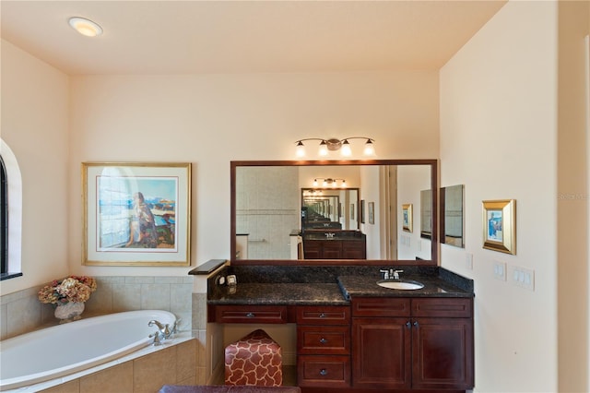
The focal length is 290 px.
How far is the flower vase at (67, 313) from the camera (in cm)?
249.9
